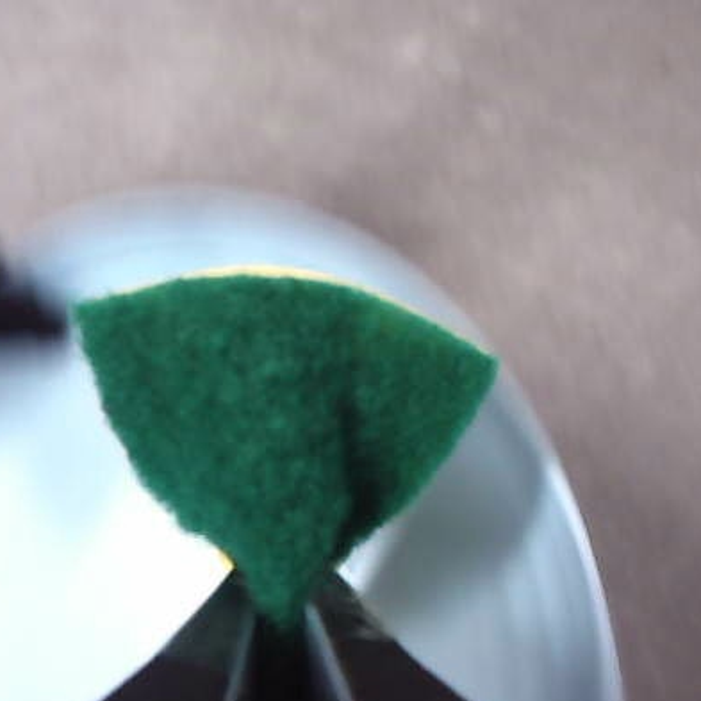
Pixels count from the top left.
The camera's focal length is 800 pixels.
**Question:** Judging by the image, how wide do you think the sponge seen at (284,405) is?
**Answer:** 0.048m.

